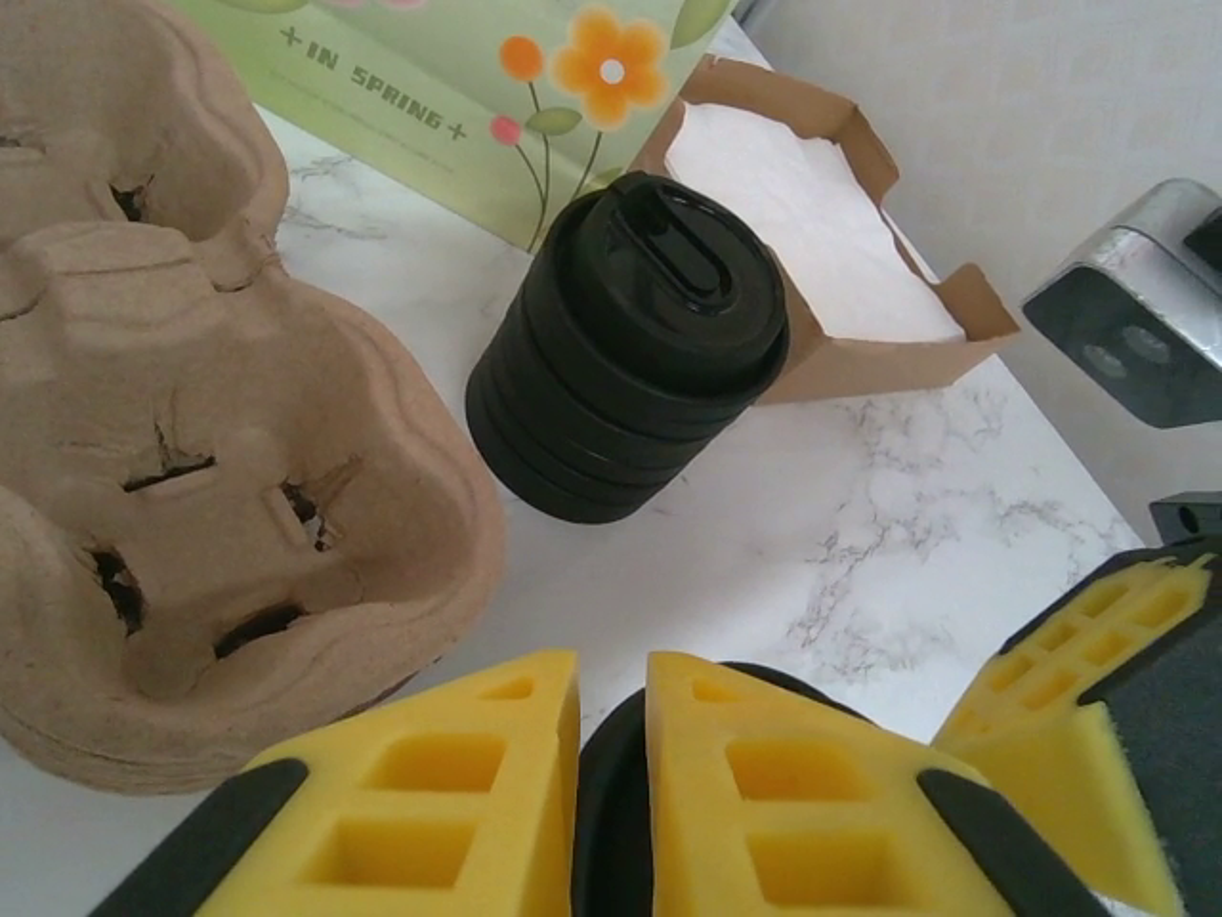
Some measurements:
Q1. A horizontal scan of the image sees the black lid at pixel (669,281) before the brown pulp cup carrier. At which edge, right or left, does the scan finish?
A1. left

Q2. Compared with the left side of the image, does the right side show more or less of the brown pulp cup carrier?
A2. less

